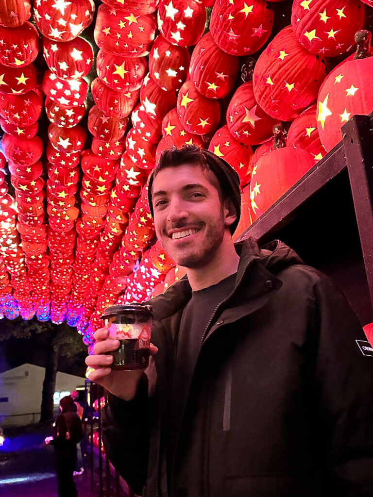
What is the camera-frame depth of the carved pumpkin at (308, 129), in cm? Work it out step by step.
Opposite edges: (315, 104), (315, 161)
True size across the line of sight ≈ 29.3 cm
Size in the image = 161 − 104 = 57 px
Focal length ≈ 400 px
Depth = focal length × true size / size in the image = 400 × 29.3 / 57 = 205.6 cm
